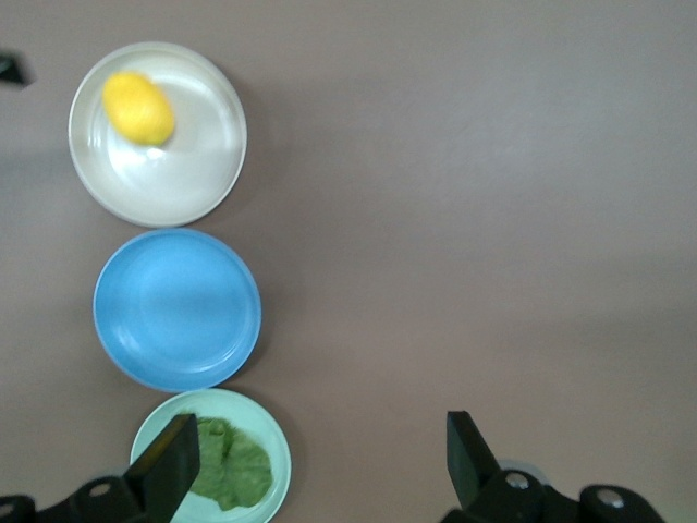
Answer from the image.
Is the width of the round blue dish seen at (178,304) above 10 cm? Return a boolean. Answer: true
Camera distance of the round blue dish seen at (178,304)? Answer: 50 cm
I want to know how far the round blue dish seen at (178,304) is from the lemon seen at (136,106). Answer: 22 cm
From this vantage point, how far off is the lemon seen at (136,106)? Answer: 43 cm
